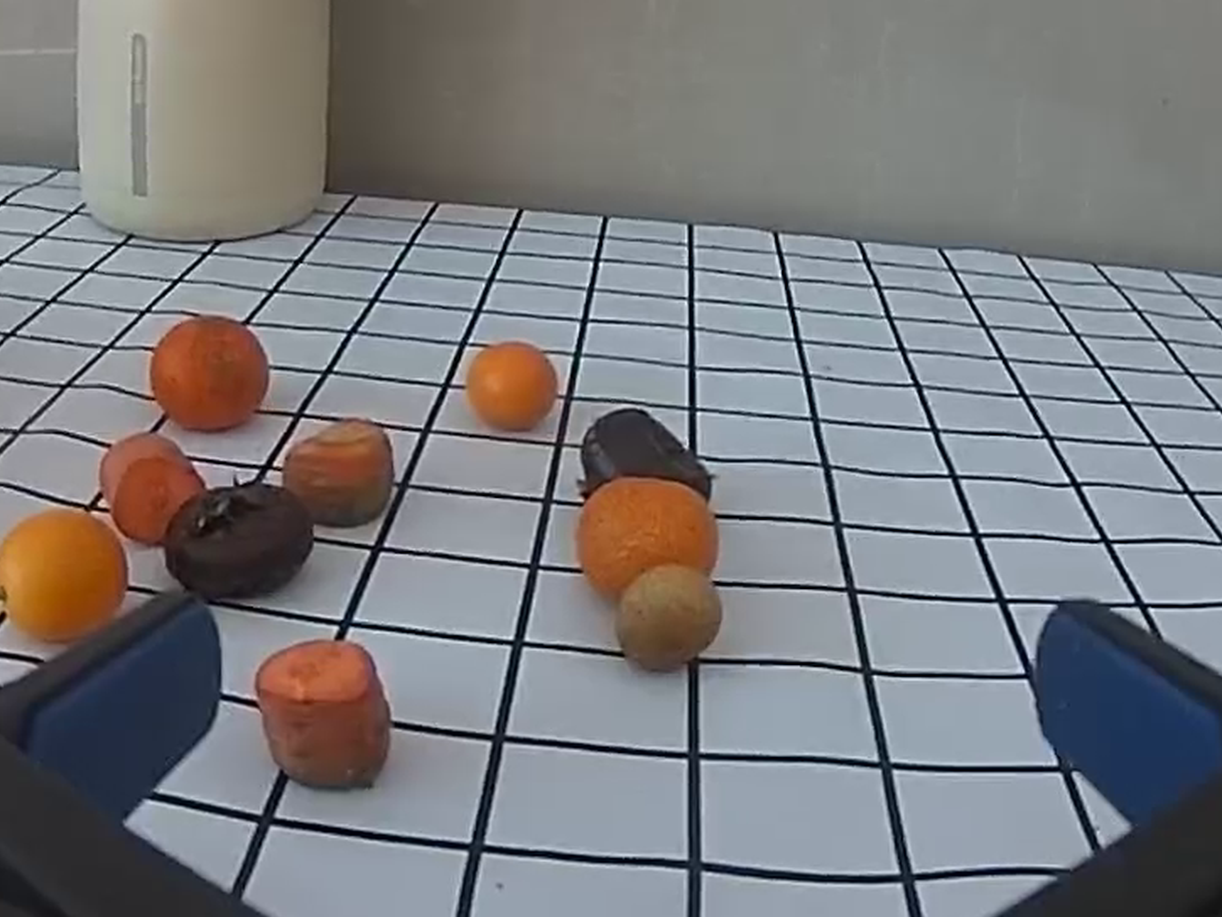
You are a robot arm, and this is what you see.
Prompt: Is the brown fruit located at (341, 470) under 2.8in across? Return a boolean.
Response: True

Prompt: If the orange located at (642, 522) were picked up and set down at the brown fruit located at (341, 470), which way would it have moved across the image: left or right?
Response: Left

